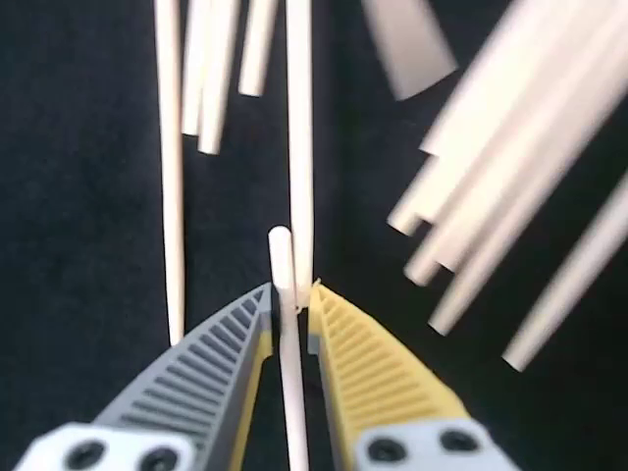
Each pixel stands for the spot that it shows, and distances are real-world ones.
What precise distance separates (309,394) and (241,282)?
0.162 ft

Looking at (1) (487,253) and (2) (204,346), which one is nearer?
(2) (204,346)

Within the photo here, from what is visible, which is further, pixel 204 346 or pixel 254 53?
pixel 254 53

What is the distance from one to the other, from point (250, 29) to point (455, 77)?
62 mm

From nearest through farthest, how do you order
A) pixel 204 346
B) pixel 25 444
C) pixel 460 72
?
pixel 204 346
pixel 460 72
pixel 25 444

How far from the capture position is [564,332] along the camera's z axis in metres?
0.154

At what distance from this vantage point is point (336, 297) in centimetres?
12.5

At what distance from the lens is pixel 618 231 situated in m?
0.145

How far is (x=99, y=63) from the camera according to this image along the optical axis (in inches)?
5.30

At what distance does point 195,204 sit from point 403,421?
93mm

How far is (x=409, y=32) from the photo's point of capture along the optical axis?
13.1cm

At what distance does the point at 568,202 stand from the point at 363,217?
0.214ft

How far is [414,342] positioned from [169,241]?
9.1cm

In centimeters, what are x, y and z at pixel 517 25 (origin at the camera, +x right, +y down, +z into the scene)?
(6.2, -5.9, 13.0)

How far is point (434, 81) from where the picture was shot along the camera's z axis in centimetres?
13.4

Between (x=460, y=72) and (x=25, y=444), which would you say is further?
(x=25, y=444)

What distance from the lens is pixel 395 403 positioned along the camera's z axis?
0.088 metres

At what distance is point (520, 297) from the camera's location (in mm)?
152

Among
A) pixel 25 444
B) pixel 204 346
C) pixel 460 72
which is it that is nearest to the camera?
pixel 204 346

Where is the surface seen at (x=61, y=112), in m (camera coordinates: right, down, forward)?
(-0.075, -0.036, 0.139)

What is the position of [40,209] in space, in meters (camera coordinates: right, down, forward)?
(-0.086, -0.007, 0.147)

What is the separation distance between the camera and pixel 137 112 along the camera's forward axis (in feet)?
0.453

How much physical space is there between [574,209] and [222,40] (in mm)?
122
